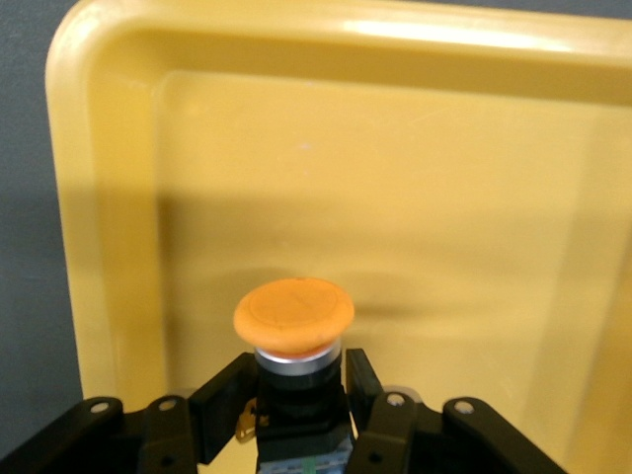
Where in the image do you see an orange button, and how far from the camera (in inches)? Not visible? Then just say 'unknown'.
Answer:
[294, 318], 5.1 inches
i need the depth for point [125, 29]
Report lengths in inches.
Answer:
Point [125, 29] sits about 4.9 inches away.
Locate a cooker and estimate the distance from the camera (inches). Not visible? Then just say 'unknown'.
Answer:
unknown
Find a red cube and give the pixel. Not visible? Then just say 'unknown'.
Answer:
unknown
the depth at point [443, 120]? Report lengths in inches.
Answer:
The depth is 6.3 inches.
